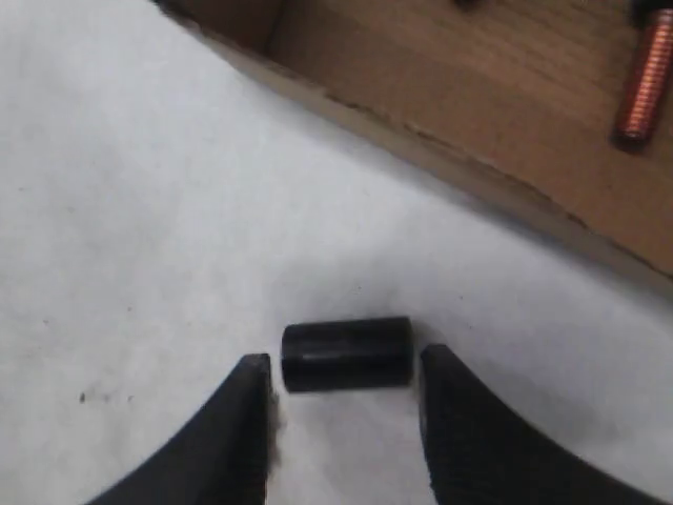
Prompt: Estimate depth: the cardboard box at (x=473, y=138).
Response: Around 13.5 centimetres

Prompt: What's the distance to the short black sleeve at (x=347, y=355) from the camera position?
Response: Around 12.6 centimetres

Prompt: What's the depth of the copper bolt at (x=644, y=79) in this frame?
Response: Around 12.7 centimetres

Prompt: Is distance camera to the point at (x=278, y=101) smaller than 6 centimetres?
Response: No

